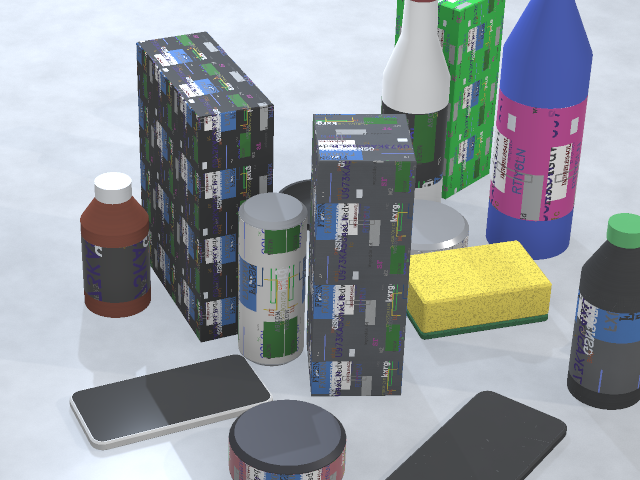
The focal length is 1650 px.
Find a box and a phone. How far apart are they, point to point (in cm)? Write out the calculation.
Box: at (359, 253), depth: about 121.6 cm
Phone: at (168, 401), depth: about 125.9 cm
Difference across the image: about 18.4 cm
Depth difference = 125.9 - 121.6 = 4.3 cm
Total distance = sqrt(difference across the image^2 + depth difference^2) = sqrt(18.4^2 + 4.3^2) = 18.9 cm
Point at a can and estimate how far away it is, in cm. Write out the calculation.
Location: (287, 443)
Opposite edges: (229, 440), (345, 440)
Apparent span = 345 - 229 = 116 px
Physical span: about 8.3 cm
Depth = focal length * physical span / apparent span = 1650 * 8.3 / 116 = 118.1 cm
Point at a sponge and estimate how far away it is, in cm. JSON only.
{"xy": [475, 290], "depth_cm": 135.1}
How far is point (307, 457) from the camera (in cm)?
116.3
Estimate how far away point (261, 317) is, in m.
1.29
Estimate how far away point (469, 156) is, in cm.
155.7
